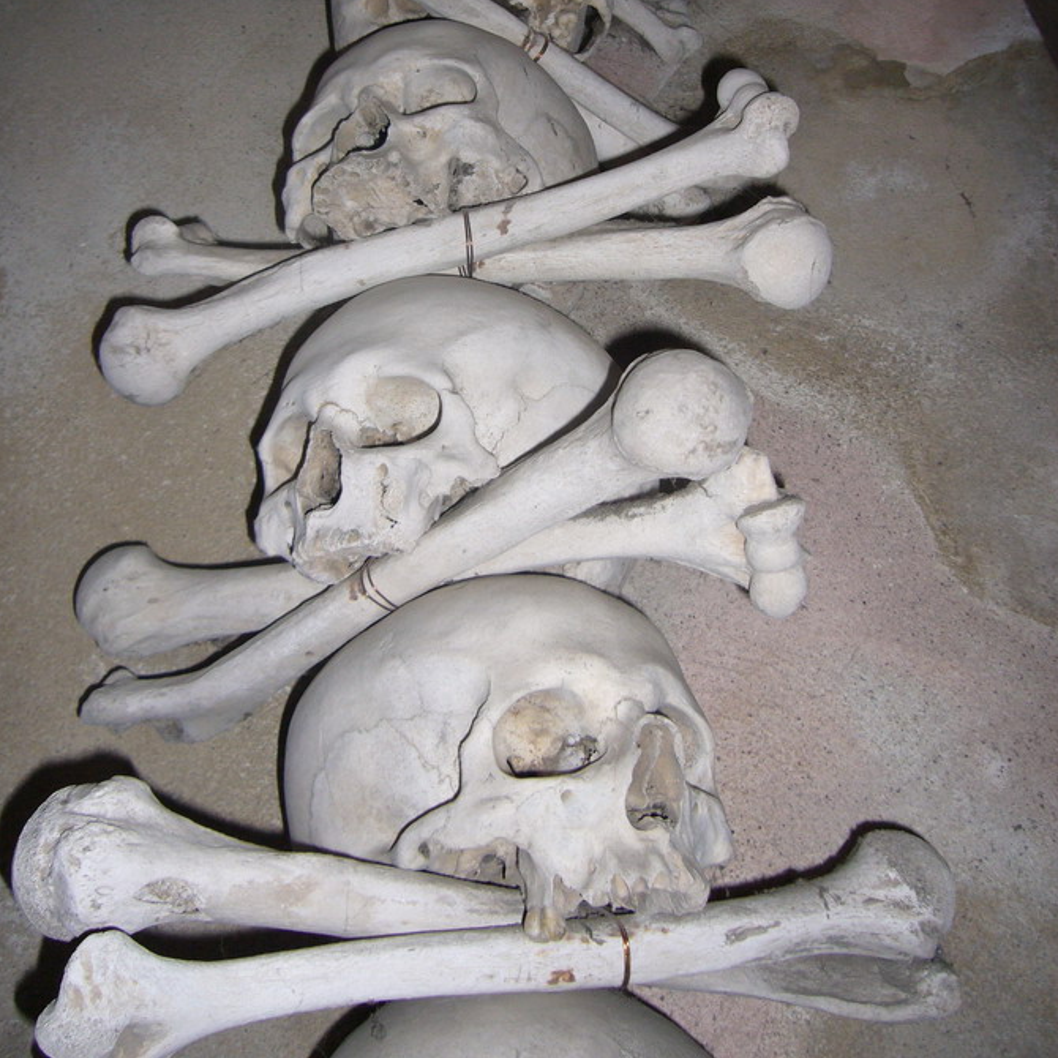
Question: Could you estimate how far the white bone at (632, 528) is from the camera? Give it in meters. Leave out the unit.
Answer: 0.555

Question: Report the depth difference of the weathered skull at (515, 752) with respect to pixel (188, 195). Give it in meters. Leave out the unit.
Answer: -0.296

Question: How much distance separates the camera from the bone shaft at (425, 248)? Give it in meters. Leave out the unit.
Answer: 0.611

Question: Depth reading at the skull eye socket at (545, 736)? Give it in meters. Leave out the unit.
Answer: 0.512

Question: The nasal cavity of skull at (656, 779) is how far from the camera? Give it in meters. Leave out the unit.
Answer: 0.499

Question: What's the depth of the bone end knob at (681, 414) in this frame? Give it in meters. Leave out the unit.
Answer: 0.475

